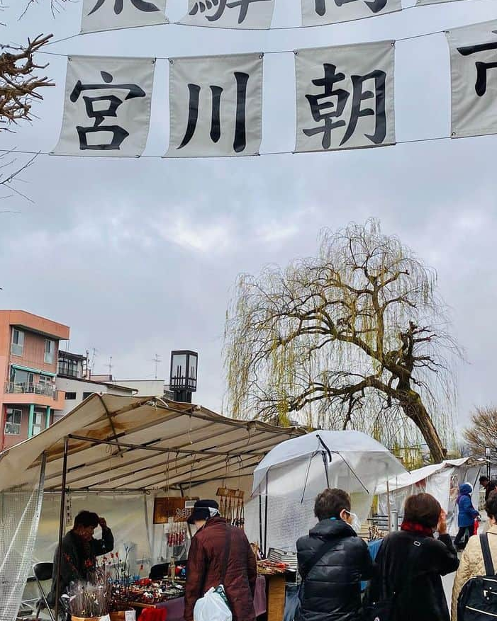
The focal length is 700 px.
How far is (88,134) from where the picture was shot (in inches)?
267

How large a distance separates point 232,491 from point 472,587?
687cm

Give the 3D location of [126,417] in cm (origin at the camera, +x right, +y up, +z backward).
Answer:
(-110, -97, -639)

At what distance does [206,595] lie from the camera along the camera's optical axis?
572cm

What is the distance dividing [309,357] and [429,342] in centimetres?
328

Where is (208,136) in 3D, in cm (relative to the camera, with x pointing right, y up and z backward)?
(-38, 163, -661)

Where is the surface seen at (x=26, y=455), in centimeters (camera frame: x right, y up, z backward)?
(-180, -118, -571)

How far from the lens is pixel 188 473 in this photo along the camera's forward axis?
10560 millimetres

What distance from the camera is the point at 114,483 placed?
946 cm

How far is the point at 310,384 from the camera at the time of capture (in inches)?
725

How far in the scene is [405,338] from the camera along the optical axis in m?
18.6

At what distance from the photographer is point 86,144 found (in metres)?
6.76

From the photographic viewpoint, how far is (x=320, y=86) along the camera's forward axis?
21.4ft

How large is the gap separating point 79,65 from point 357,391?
13016mm

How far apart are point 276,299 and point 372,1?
520 inches

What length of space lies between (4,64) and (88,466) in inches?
171

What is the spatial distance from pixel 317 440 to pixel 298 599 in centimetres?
458

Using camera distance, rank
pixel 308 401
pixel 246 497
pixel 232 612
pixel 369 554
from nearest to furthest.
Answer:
1. pixel 369 554
2. pixel 232 612
3. pixel 246 497
4. pixel 308 401

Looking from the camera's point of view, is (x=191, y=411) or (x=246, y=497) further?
(x=246, y=497)

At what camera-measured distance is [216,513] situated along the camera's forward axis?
20.4 ft

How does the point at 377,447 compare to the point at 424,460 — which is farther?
the point at 424,460

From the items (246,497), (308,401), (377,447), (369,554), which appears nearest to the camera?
(369,554)

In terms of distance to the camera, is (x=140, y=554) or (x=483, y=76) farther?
(x=140, y=554)
